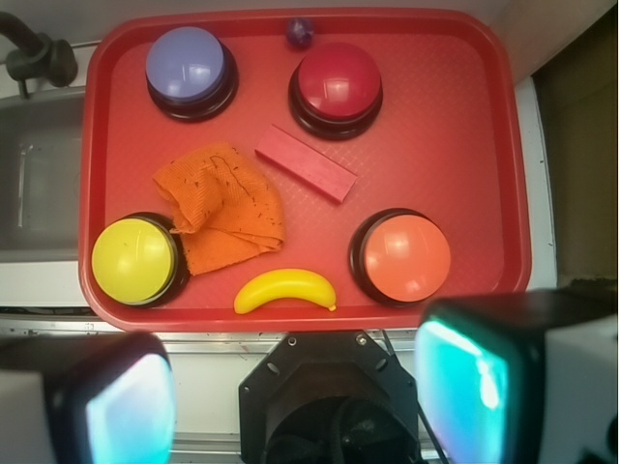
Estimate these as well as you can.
1. is the orange button at <401, 257> further away than 50 centimeters from cam
no
2. How far from the camera would you say the blue-domed button at <191, 65> is?
about 27.5 centimeters
3. I need the actual distance from the blue-domed button at <191, 65> to the red block at <305, 164>, not the on-screen one.
about 13.4 centimeters
4. How far away does the small purple ball at <299, 33> sit from the point where this was shot?
about 29.6 centimeters
5. What's the range from the camera to the red-domed button at <339, 85>?
about 27.4 centimeters
6. The yellow toy banana at <284, 289> is how far from the camera?
about 28.0 centimeters
7. How far apart, point to point, are the red-domed button at <339, 85> and pixel <329, 18>?
about 8.8 centimeters
